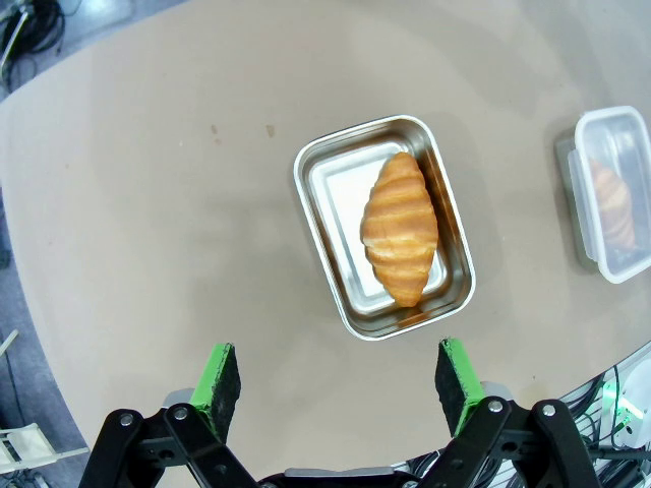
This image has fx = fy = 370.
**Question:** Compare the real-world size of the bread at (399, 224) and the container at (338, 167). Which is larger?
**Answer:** The container

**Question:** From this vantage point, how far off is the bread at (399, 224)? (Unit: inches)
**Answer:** ~12.7 in

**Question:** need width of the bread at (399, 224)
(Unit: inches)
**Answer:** ~2.7 in

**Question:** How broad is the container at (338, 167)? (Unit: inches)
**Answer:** ~5.2 in

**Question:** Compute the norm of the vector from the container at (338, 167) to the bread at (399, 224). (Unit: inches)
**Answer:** ~3.4 in

